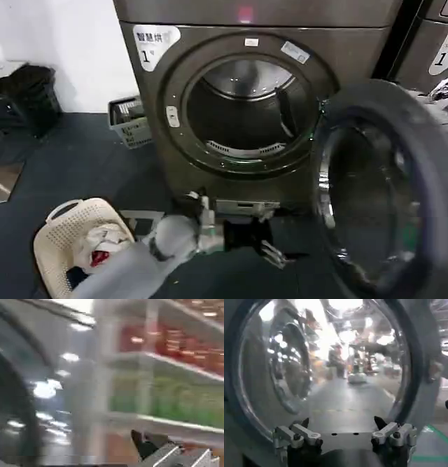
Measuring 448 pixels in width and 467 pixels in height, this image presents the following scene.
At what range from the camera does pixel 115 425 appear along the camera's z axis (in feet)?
5.857

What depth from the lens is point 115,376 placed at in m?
1.857

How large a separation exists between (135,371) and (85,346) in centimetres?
109.6

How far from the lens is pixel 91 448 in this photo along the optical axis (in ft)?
5.727

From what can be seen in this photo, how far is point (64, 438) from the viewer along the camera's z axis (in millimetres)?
647

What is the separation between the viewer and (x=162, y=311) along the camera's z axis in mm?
1799

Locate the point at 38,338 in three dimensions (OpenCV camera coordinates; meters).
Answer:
(-0.150, -0.090, 0.614)

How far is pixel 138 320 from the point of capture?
181.4 cm

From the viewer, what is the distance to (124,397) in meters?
1.786

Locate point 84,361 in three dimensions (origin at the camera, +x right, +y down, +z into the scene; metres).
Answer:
(-0.064, -0.048, 0.700)

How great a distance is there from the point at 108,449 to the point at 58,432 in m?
1.163

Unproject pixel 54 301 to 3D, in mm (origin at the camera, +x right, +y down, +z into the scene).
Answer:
(-122, -174, 641)

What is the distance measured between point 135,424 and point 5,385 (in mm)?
1196

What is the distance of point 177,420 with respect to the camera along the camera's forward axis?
1.891 m

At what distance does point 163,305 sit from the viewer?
172.4 cm
